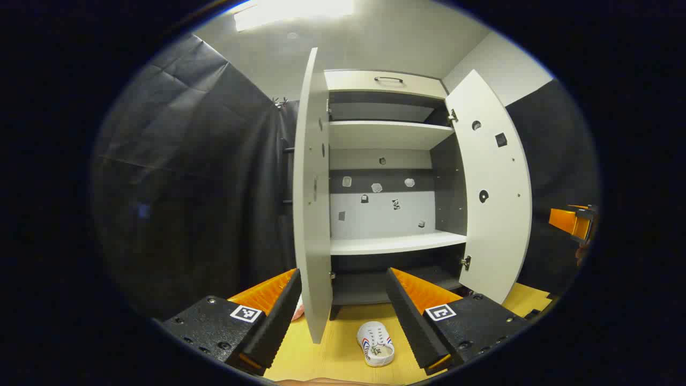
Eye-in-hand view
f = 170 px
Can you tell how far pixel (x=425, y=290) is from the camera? 0.099 m
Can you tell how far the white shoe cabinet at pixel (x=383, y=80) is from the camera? 0.540 m
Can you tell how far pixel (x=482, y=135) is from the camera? 0.364 m
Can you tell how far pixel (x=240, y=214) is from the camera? 0.705 m
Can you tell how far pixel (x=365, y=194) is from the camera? 0.799 m
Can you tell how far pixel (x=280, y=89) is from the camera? 1.143 m
